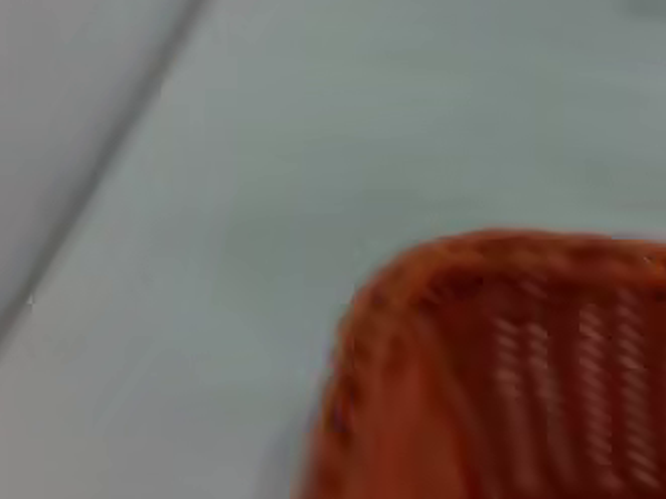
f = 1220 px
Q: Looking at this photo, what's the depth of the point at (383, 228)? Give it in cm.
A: 57.5 cm
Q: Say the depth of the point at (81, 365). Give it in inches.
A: 21.4 in
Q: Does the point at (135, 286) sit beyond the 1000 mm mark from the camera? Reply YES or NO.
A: NO
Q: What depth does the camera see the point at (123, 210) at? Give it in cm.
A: 60.1 cm
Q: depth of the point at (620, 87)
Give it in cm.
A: 61.3 cm
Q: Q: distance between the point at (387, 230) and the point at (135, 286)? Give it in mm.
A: 119 mm
